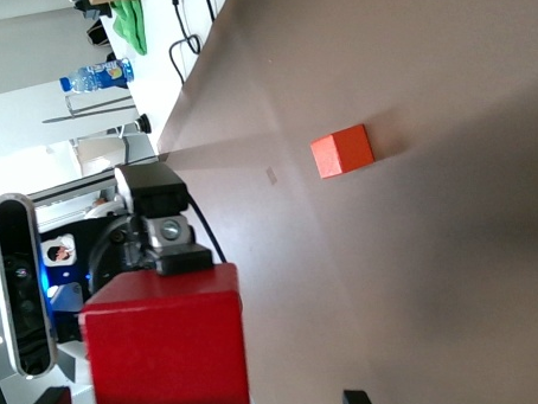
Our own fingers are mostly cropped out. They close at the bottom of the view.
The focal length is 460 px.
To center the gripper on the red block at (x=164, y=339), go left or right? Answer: left
